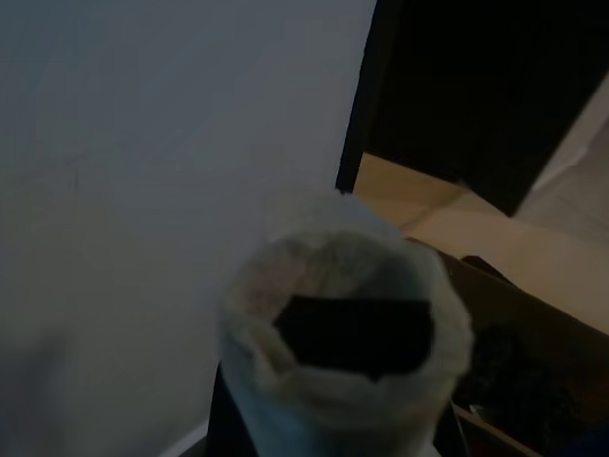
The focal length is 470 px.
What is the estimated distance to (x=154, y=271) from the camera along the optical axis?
36.5 cm

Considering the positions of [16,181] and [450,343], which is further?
[16,181]

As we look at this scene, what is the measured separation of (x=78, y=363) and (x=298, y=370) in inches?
13.78

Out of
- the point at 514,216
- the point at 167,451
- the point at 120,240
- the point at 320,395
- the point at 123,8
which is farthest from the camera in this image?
the point at 514,216

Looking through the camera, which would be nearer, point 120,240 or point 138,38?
point 138,38

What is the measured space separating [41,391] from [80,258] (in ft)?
0.447

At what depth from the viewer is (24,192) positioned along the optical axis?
0.800ft

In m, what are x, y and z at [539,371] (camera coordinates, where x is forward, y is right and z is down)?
(0.773, 0.382, 0.233)

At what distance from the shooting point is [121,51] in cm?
23.0

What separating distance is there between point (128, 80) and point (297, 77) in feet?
0.425

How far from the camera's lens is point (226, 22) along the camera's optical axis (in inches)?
10.26

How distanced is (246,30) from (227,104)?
0.163 ft

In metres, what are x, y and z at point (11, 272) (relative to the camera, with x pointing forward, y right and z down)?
(0.271, -0.174, 0.026)

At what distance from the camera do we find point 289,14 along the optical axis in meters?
0.289

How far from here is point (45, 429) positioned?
1.303 feet

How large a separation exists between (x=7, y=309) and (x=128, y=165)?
11.9cm

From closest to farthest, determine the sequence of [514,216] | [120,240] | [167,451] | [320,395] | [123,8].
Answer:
[320,395]
[123,8]
[120,240]
[167,451]
[514,216]

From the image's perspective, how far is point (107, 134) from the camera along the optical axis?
0.256 metres

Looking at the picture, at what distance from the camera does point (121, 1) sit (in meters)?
0.213

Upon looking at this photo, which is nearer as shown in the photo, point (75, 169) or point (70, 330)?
point (75, 169)

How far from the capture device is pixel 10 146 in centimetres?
22.3

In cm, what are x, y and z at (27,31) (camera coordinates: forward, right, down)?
(19.5, -12.0, -8.5)

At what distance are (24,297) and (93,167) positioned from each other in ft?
0.329
